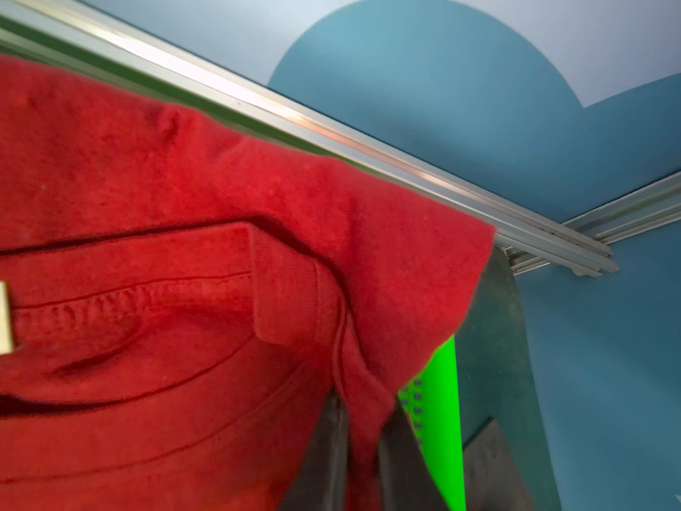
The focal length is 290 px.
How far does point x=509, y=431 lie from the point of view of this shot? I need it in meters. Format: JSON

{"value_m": 0.312}

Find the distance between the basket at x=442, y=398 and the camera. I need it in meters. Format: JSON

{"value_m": 0.176}

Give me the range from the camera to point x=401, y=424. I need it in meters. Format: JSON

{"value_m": 0.076}

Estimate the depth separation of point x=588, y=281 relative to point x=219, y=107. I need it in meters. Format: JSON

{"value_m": 0.147}

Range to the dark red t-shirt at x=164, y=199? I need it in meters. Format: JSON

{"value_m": 0.111}

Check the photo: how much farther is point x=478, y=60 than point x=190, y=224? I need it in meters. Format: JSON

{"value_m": 0.100}

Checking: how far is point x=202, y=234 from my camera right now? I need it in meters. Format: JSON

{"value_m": 0.112}

